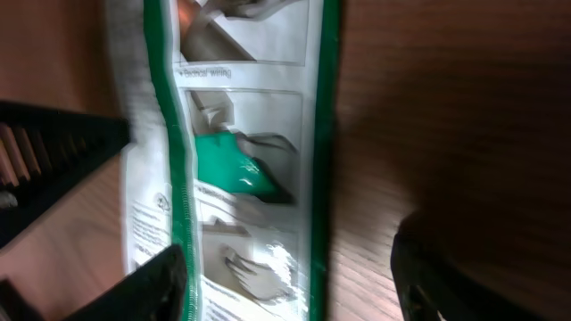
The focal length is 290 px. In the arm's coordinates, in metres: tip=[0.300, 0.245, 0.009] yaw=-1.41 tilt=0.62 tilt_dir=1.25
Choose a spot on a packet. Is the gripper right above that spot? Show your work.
Packet: pixel (219, 61)
Going straight down, the gripper lands at: (310, 242)
Offset right in the image: about -0.040 m
Offset up in the image: about 0.070 m
Image right, in the arm's axes = (cos(yaw), sin(yaw)) = (cos(-1.41), sin(-1.41)) = (0.160, -0.987)
Image up, in the arm's axes = (-sin(yaw), cos(yaw)) = (0.987, 0.160)
Move = offset right * image right + offset up * image up = -0.040 * (0.160, -0.987) + 0.070 * (0.987, 0.160) = (0.063, 0.051) m
Goal = tip + move = (0.300, 0.245) + (0.063, 0.051) = (0.363, 0.296) m
Length of the move = sqrt(0.063^2 + 0.051^2) = 0.081 m
Lined up (within 0.02 m)? 0.081 >= 0.02, so no
